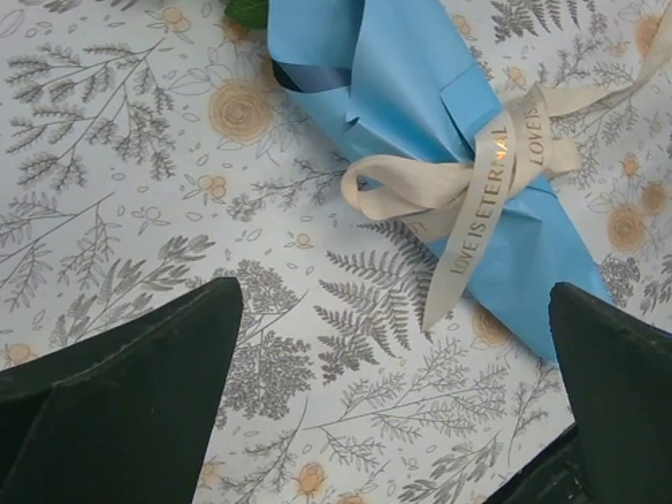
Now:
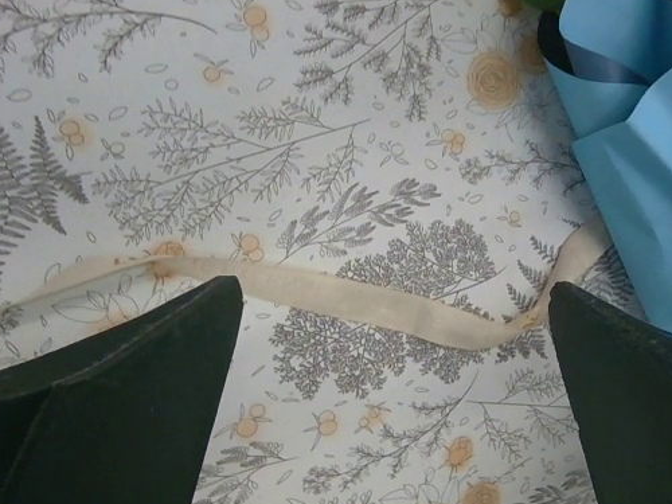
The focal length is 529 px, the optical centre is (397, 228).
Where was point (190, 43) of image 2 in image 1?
out of view
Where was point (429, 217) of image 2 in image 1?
[208, 267]
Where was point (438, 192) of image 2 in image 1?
[211, 241]
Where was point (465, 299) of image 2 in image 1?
[272, 334]
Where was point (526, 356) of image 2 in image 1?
[356, 369]
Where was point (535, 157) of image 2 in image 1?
[309, 174]
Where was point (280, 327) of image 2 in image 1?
hidden
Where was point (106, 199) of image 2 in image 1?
out of view
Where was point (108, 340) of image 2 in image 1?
on the gripper
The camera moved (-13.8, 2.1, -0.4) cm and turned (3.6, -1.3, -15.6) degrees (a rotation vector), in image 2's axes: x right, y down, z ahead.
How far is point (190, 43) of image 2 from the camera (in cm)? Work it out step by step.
Match in image 1: out of view, so can't triangulate
Estimated depth: about 29.2 cm
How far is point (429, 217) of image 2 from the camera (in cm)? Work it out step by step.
Match in image 1: (208, 267)
Lens distortion: small
Without the rotation = (208, 267) rotated by (-3.6, 1.3, 15.6) degrees = (213, 249)
Disparity in x = 213 - 429 = -216 px
Pixels from centre = 213 - 397 = -184 px
Depth = (focal length * move right - pixels from centre * move ahead) / disparity = (529 * (-13.8) - (-184) * (-0.4)) / (-216) = (-7300.2 - 73.6) / (-216) = -7373.8 / (-216) = 34.1 cm
